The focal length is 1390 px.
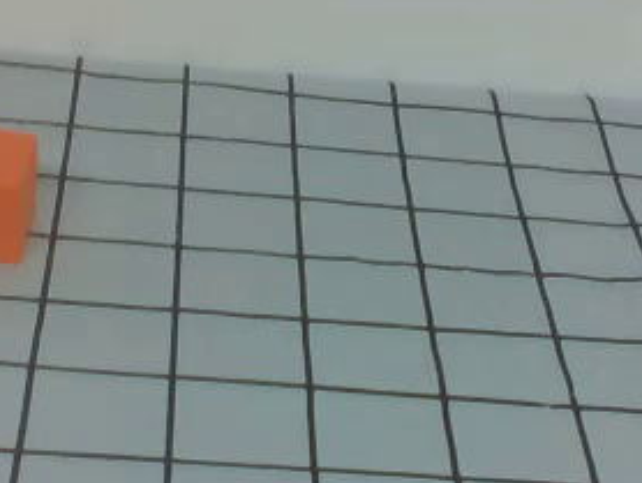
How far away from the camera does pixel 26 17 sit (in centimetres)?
61.5

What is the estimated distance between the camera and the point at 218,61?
63.3cm

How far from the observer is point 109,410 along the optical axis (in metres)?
0.45

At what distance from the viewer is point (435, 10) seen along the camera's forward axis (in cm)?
62.6

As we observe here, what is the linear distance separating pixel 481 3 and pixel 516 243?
0.12m

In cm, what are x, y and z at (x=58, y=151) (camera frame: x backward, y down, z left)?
(-56.3, -3.6, 10.5)

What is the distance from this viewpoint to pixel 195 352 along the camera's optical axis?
477 mm

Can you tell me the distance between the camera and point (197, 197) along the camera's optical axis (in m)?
0.55

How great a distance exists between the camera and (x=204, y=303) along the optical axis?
49.8cm

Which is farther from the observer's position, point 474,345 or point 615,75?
point 615,75

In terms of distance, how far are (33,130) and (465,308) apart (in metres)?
0.19

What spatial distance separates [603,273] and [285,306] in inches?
5.17

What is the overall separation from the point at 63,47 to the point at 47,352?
202 millimetres

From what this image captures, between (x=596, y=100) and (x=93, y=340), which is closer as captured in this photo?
(x=93, y=340)

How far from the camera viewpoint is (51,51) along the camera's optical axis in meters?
0.63

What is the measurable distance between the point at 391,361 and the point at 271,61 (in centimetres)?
19.8

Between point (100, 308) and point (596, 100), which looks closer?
point (100, 308)

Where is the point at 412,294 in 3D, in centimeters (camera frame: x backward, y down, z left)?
(-52.0, 2.0, -3.4)

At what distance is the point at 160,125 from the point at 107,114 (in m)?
0.02

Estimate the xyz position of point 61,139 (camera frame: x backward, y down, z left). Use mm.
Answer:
(-570, -41, 105)

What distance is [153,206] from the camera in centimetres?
54.2
